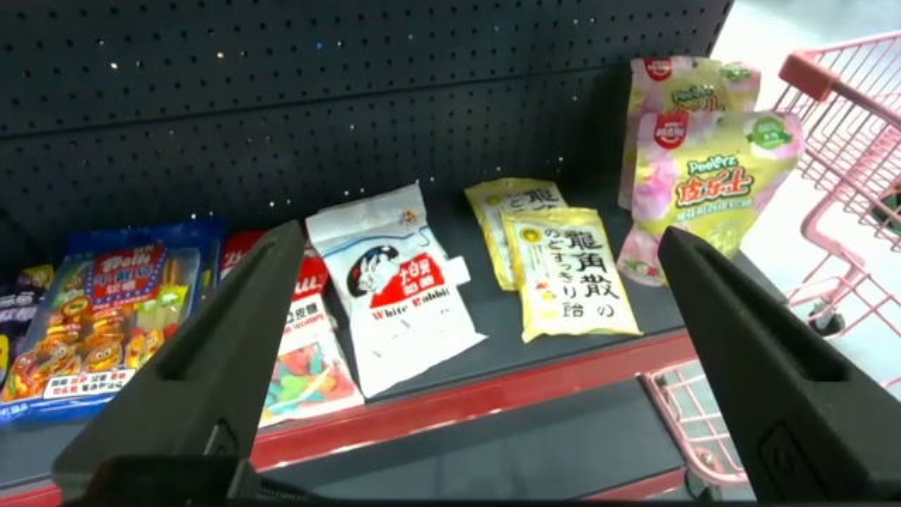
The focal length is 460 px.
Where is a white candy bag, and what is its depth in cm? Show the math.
Position in the image: (373, 240)
Edge pixels: (342, 305), (447, 259)
Span in pixels = sqrt((447 - 342)^2 + (305 - 259)^2) = 115 px
Real span ≈ 12.4 cm
Depth = focal length * real span / span in pixels = 460 * 12.4 / 115 = 49.6 cm
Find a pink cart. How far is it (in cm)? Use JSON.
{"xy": [834, 113], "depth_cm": 49.8}
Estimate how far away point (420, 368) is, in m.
0.468
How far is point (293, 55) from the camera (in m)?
0.473
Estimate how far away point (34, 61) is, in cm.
41.9
